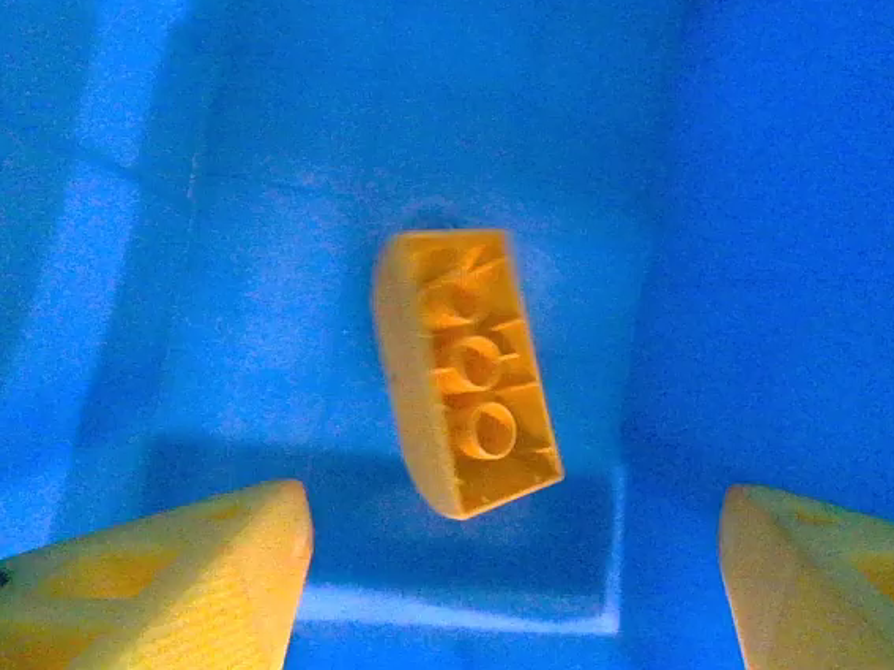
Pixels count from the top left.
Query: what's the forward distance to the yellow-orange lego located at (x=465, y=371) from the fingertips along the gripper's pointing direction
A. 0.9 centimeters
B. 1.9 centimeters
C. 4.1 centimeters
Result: C.
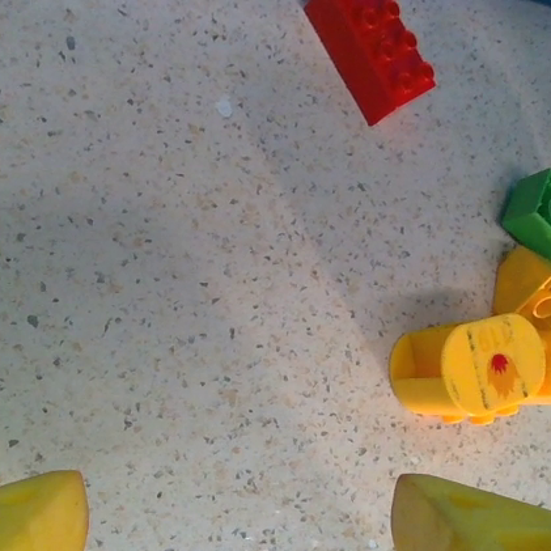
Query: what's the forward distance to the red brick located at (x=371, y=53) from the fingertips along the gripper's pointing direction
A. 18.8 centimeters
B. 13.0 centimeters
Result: A.
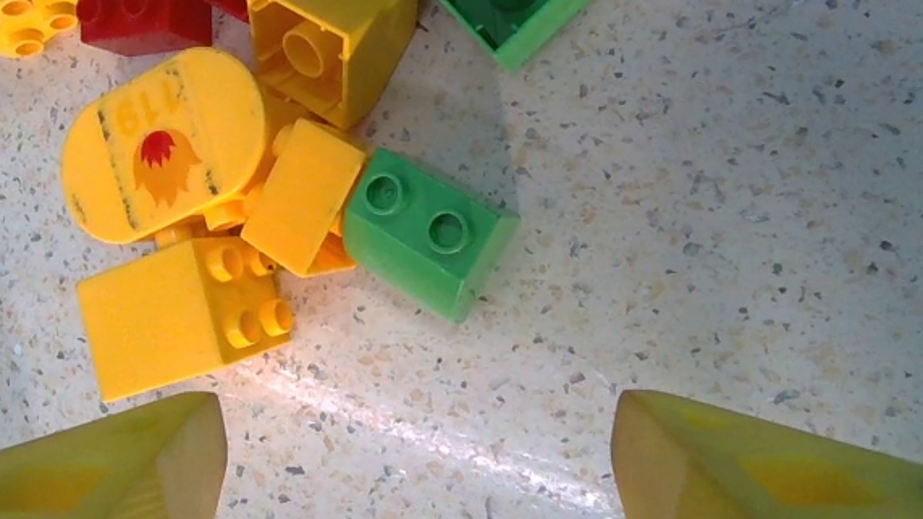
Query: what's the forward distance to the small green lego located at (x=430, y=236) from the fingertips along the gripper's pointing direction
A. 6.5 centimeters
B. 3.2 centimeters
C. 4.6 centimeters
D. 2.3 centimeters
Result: C.
